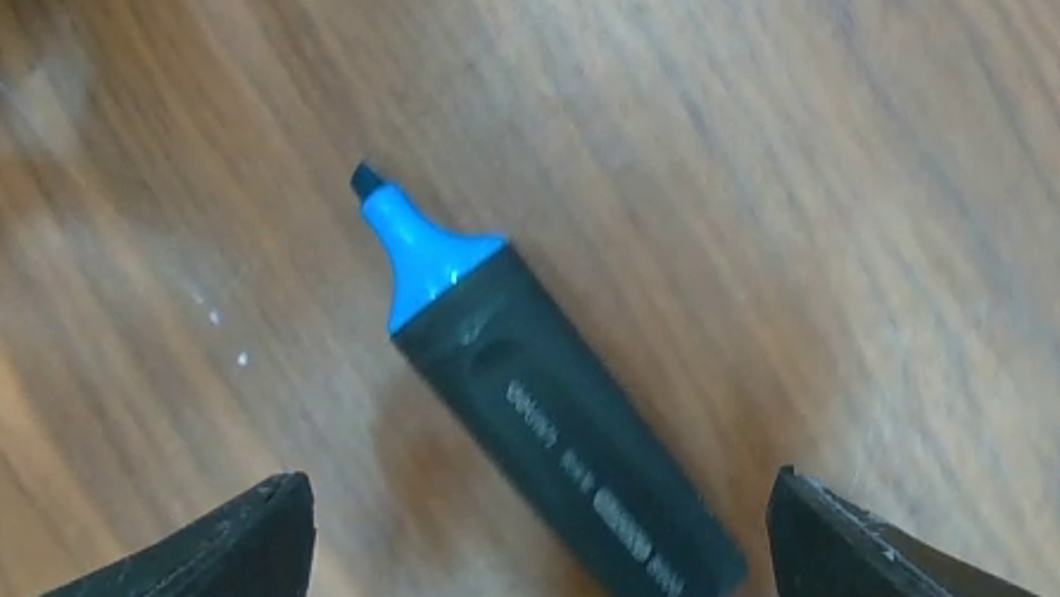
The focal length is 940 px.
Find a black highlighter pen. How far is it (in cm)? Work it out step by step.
Position in the image: (550, 422)
Edge pixels: (473, 437), (588, 345)
Span in the image = sqrt((588 - 473)^2 + (437 - 345)^2) = 147 px
Actual span: about 2.6 cm
Distance from the camera = focal length * actual span / span in the image = 940 * 2.6 / 147 = 16.6 cm
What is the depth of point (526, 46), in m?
0.167
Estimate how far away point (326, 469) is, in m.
0.182
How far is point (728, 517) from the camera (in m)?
0.175
